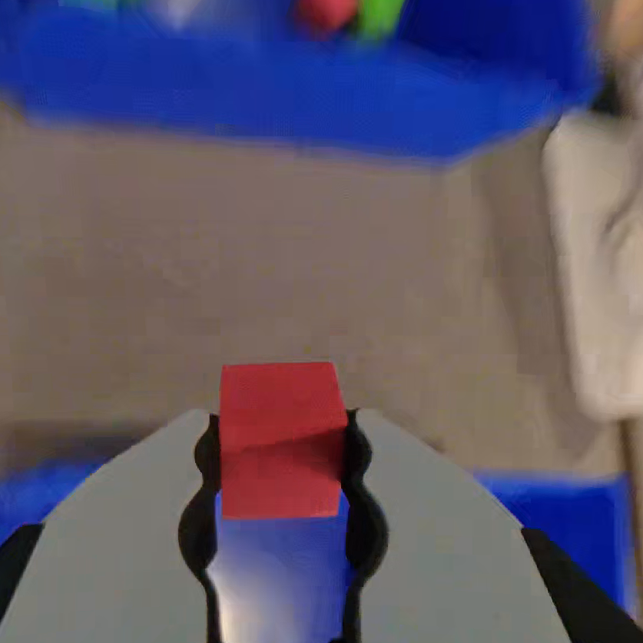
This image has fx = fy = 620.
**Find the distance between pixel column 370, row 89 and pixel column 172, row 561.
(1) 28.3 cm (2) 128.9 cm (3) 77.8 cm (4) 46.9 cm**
1

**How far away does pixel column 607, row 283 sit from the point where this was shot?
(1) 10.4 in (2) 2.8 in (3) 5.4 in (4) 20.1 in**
4

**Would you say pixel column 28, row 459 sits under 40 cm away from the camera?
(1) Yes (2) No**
1

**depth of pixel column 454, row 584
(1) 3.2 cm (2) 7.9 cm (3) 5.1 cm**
2

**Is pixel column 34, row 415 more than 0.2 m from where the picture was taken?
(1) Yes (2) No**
1

